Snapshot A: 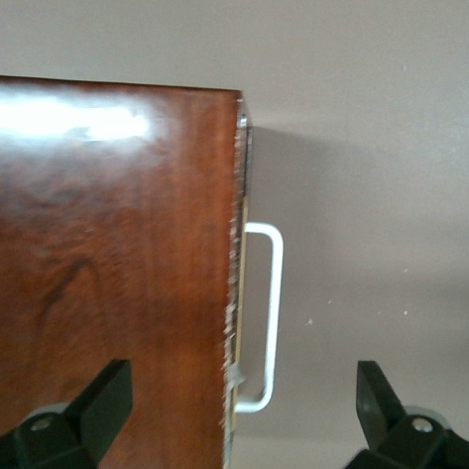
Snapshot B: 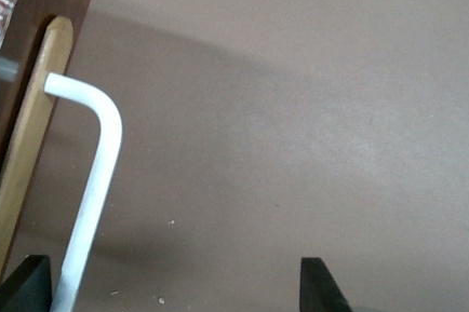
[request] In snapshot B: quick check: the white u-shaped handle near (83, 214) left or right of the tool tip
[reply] Left, no doubt.
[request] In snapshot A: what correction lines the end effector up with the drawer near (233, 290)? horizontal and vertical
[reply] Move the gripper 0.014 metres to the left and 0.015 metres up.
